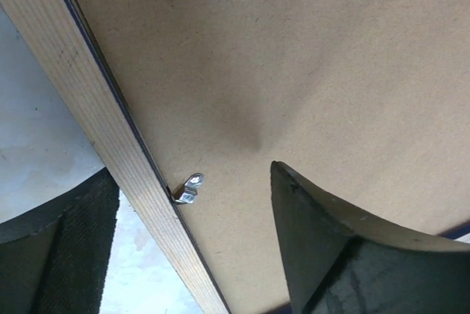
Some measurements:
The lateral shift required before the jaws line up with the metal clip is 0.004 m left.
